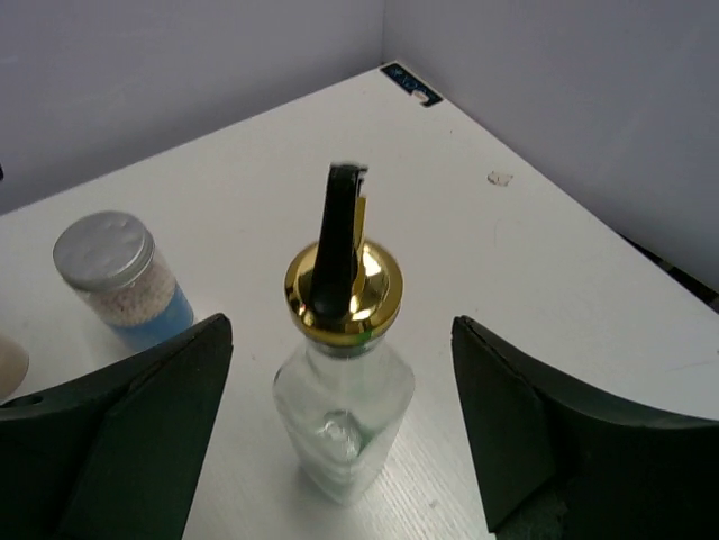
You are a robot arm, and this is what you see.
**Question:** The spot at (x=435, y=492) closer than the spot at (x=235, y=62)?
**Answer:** Yes.

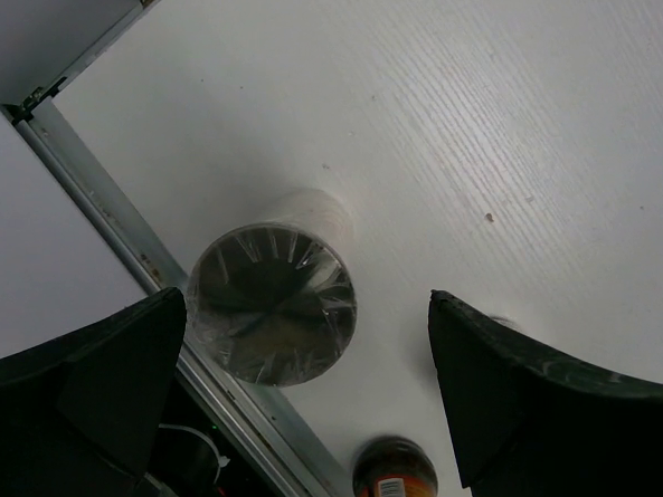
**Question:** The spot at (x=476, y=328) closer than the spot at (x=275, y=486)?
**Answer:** Yes.

